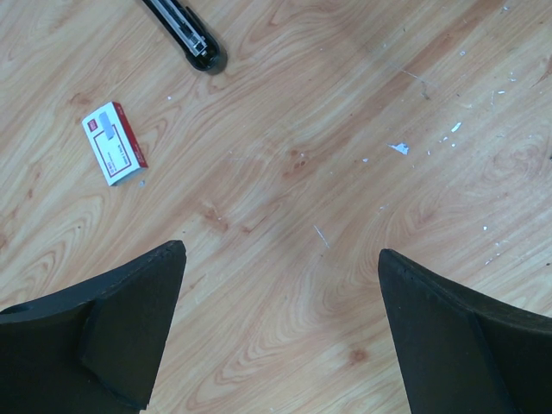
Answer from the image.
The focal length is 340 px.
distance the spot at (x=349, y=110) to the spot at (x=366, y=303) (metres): 0.156
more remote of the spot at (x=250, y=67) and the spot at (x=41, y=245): spot at (x=41, y=245)
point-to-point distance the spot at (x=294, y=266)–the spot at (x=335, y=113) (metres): 0.132
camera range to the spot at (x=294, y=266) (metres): 0.288
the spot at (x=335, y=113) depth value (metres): 0.272
